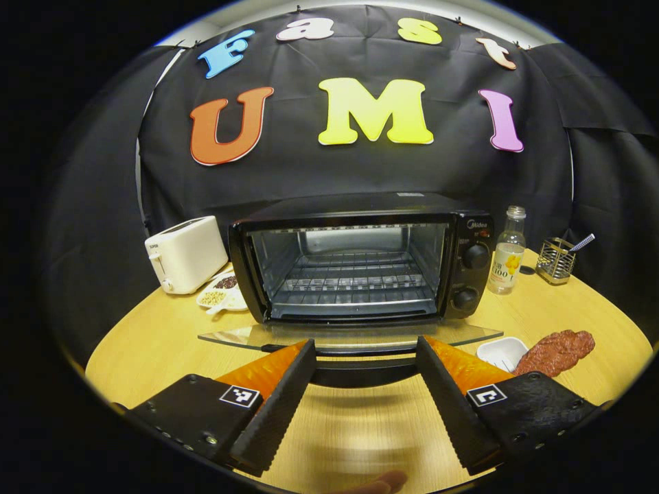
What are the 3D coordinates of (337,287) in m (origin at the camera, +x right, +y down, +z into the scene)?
(0.012, 0.075, 0.350)

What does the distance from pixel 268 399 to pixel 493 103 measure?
0.867 meters

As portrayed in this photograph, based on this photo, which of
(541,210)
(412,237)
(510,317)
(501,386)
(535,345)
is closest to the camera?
(501,386)

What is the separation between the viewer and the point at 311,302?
31.5 centimetres

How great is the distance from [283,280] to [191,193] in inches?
19.79

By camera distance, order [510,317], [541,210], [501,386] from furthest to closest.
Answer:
[541,210] > [510,317] > [501,386]

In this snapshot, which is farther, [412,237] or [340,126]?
[340,126]

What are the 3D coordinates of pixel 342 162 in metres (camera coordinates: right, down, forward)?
(0.027, -0.249, 0.531)

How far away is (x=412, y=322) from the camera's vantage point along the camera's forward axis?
0.269m

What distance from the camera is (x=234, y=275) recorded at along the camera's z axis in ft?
1.560

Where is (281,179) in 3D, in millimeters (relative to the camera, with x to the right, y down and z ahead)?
(-135, -203, 554)

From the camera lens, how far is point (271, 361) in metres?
0.111

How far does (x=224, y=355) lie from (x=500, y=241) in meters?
0.490

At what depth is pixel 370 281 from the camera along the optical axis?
0.357 metres

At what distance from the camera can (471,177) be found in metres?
0.500

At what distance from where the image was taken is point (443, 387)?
7.4 cm

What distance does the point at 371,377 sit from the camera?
124mm

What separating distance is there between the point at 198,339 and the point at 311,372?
278mm

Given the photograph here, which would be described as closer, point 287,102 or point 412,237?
point 412,237

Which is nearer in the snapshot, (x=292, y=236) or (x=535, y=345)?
(x=535, y=345)

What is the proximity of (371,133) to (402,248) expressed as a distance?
0.355m

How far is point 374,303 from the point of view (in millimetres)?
288

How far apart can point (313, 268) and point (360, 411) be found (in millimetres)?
293
